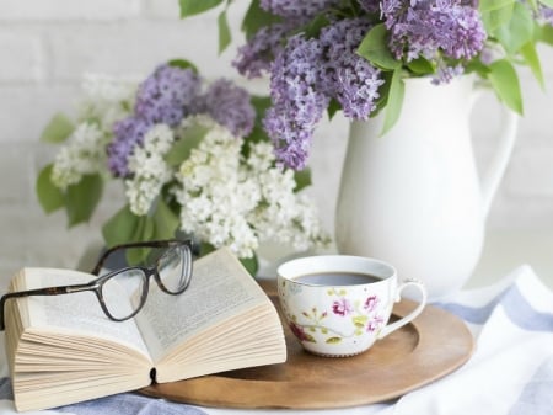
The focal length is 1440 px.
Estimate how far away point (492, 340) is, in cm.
124.3
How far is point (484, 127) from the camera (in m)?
1.795
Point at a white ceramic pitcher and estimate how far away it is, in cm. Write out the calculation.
Position in the image: (422, 187)
Opposite edges: (402, 276), (456, 79)
Span in the image = sqrt((456 - 402)**2 + (276 - 79)**2) = 204 px
Physical span ~ 19.0 cm
Depth = focal length * physical span / span in the image = 1440 * 19.0 / 204 = 134.1 cm
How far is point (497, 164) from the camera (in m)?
1.425
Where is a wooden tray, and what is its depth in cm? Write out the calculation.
Position in the image: (337, 376)
Opposite edges: (143, 393), (472, 344)
Span in the image = sqrt((472 - 143)**2 + (393 - 344)**2) = 333 px
Physical span ~ 26.6 cm
Depth = focal length * physical span / span in the image = 1440 * 26.6 / 333 = 115.0 cm
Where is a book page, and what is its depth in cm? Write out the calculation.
Position in the image: (198, 303)
Opposite edges: (143, 336), (247, 272)
Span in the image = sqrt((247 - 143)**2 + (336 - 272)**2) = 122 px
Physical span ~ 10.1 cm
Depth = focal length * physical span / span in the image = 1440 * 10.1 / 122 = 119.2 cm
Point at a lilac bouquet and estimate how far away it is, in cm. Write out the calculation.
Position in the image: (177, 164)
Opposite edges: (47, 127), (315, 208)
Span in the image = sqrt((315 - 47)**2 + (208 - 127)**2) = 280 px
Physical span ~ 27.4 cm
Depth = focal length * physical span / span in the image = 1440 * 27.4 / 280 = 140.9 cm
